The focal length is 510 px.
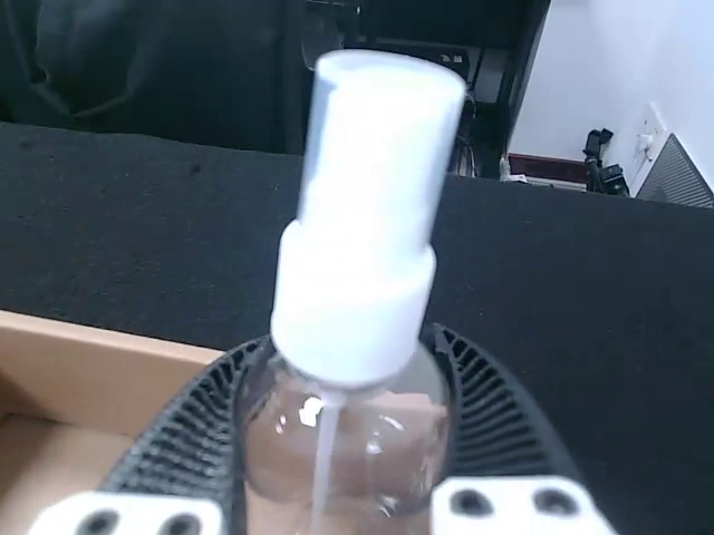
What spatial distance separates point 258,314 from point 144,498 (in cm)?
14.9

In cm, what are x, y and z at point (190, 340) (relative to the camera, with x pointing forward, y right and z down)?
(21.0, -6.6, 3.2)

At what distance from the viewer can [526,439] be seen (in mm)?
88

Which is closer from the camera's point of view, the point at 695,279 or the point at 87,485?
the point at 87,485

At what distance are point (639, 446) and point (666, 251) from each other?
0.377 feet

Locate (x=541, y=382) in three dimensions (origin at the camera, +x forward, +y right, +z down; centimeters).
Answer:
(19.5, 7.3, 4.6)

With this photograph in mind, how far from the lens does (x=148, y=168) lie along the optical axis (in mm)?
293

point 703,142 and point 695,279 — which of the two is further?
point 703,142

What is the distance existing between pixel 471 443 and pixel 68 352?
13.4 cm

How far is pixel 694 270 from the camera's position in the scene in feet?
0.797

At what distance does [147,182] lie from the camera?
283 millimetres

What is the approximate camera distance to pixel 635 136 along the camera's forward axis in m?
1.063

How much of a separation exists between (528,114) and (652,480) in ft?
3.964

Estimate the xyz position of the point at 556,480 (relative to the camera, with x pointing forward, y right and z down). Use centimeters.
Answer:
(7.8, 3.2, 3.4)

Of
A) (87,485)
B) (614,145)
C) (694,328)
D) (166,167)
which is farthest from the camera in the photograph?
(614,145)

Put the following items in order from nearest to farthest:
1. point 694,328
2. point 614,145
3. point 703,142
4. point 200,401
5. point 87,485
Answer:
point 200,401 → point 87,485 → point 694,328 → point 703,142 → point 614,145

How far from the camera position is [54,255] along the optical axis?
0.243 metres

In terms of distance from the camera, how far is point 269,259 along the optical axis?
247 millimetres

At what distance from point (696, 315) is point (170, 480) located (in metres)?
0.229

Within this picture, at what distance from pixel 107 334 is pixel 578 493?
0.142 m

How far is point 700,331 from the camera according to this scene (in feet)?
0.708

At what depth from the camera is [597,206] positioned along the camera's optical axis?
0.277 m

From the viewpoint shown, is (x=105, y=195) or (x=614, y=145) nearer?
(x=105, y=195)
